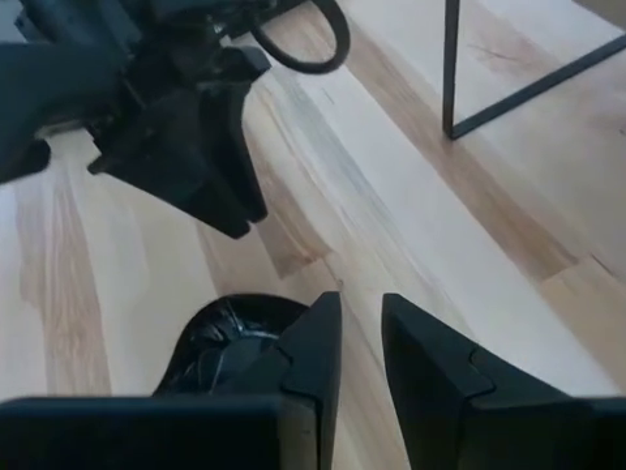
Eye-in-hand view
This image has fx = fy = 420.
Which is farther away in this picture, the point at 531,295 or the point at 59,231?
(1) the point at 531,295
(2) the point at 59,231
(2) the point at 59,231
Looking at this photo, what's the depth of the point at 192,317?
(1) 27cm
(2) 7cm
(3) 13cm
(1) 27cm
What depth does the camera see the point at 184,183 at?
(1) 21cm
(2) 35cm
(1) 21cm
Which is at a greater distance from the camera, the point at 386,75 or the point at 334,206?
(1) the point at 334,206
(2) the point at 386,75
(2) the point at 386,75
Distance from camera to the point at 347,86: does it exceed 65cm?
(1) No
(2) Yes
(1) No
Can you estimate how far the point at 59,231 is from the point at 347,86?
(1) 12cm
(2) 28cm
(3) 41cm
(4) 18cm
(2) 28cm
